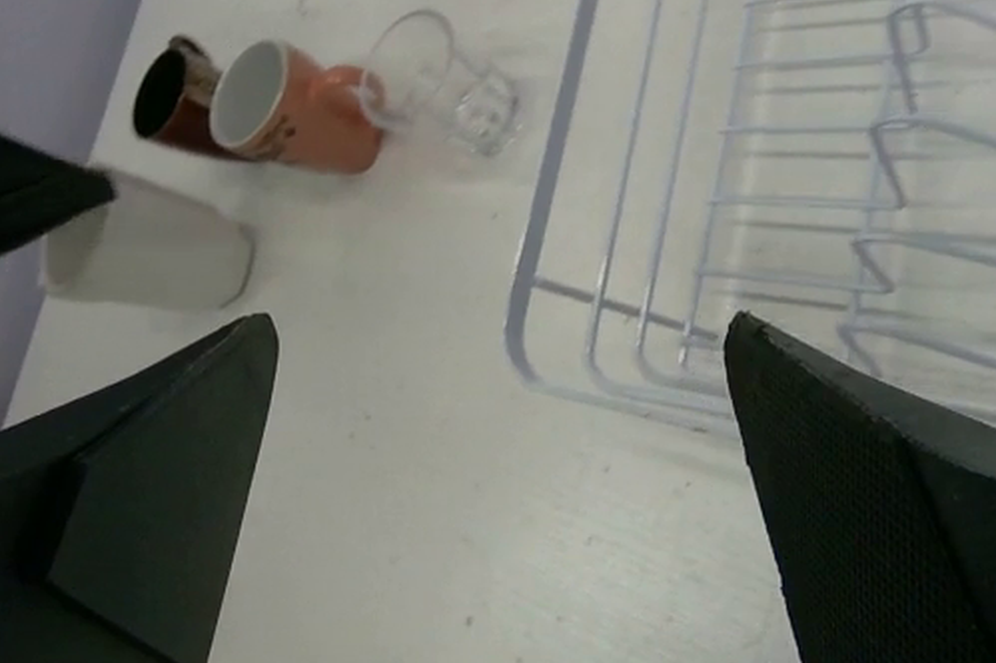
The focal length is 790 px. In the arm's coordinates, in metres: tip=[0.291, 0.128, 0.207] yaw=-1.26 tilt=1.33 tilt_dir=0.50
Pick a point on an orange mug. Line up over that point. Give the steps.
Orange mug: at (280, 108)
Spot straight below the gripper: (824, 425)
Gap right in the picture ≈ -0.232 m
Gap up in the picture ≈ 0.177 m
Picture right, in the arm's axes = (cos(yaw), sin(yaw)) = (cos(-1.26), sin(-1.26)) = (0.306, -0.952)
Picture up, in the arm's axes = (-sin(yaw), cos(yaw)) = (0.952, 0.306)
Move = gap right * picture right + gap up * picture up = -0.232 * (0.306, -0.952) + 0.177 * (0.952, 0.306) = (0.098, 0.275) m
New position = tip + move = (0.291, 0.128) + (0.098, 0.275) = (0.389, 0.403) m
Distance to move = sqrt(0.098^2 + 0.275^2) = 0.292 m
Already lined up (within 0.02 m)? 0.292 >= 0.02, so no
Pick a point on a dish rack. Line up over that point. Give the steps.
Dish rack: at (849, 126)
Spot straight below the gripper: (824, 425)
Gap right in the picture ≈ 0.029 m
Gap up in the picture ≈ 0.114 m
Picture right, in the arm's axes = (cos(yaw), sin(yaw)) = (cos(-1.26), sin(-1.26)) = (0.306, -0.952)
Picture up, in the arm's axes = (-sin(yaw), cos(yaw)) = (0.952, 0.306)
Move = gap right * picture right + gap up * picture up = 0.029 * (0.306, -0.952) + 0.114 * (0.952, 0.306) = (0.117, 0.007) m
New position = tip + move = (0.291, 0.128) + (0.117, 0.007) = (0.408, 0.135) m
Distance to move = sqrt(0.117^2 + 0.007^2) = 0.117 m
Already lined up (within 0.02 m)? 0.117 >= 0.02, so no
